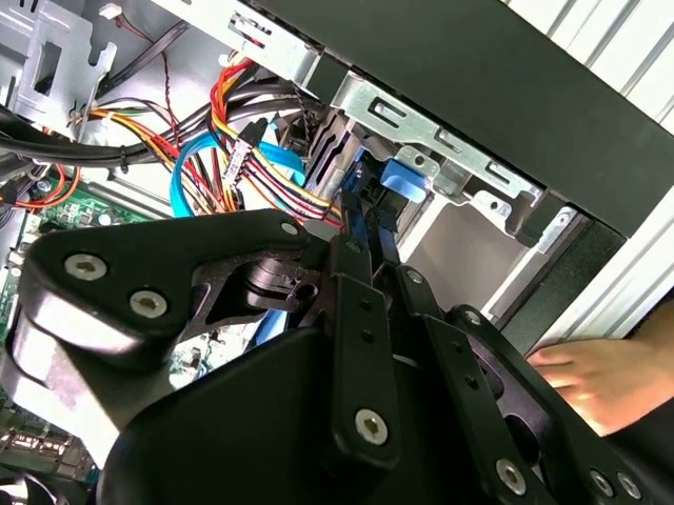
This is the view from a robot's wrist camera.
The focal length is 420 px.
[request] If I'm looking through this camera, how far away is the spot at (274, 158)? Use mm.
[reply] about 193 millimeters
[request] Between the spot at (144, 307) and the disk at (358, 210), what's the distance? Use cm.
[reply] about 9.5 centimeters
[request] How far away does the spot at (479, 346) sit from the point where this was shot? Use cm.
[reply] about 11.1 centimeters
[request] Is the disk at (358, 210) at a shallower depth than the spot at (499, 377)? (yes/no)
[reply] no
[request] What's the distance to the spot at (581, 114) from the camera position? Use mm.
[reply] about 133 millimeters
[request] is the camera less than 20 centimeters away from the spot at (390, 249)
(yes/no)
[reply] yes
